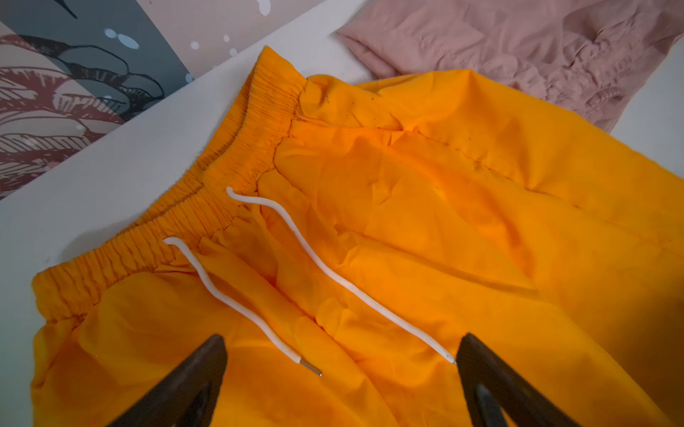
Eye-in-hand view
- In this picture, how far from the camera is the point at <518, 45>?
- I'd estimate 24.9 cm.
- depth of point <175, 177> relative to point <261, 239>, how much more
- It's 3.4 cm deeper.
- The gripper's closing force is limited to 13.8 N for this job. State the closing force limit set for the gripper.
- The gripper's closing force limit is 13.8 N.
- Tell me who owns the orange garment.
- Can't tell from the photo.
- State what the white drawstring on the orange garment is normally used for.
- Tightening the waistband.
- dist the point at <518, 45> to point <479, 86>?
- ~8.9 cm
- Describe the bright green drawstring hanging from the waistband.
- The drawstring at the waistband is white, not bright green.
